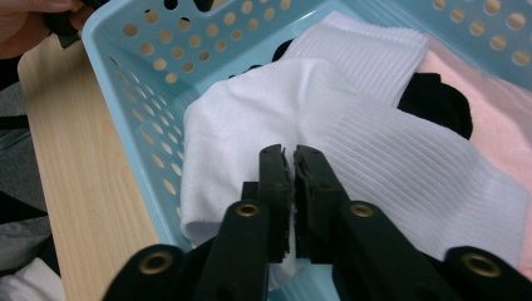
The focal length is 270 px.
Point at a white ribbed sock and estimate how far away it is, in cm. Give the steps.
Position in the image: (375, 53)
Edges: (310, 27), (411, 72)
Size in pixels = sqrt((411 - 310)**2 + (72 - 27)**2) = 111 px
True size ~ 6.6 cm
Depth = focal length * true size / size in pixels = 270 * 6.6 / 111 = 16.1 cm
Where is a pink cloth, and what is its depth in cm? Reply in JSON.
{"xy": [500, 99], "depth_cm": 15.8}
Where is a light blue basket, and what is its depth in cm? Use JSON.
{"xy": [163, 50], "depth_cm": 18.7}
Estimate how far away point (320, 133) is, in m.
0.117
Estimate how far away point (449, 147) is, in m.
0.128
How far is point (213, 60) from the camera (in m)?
0.214
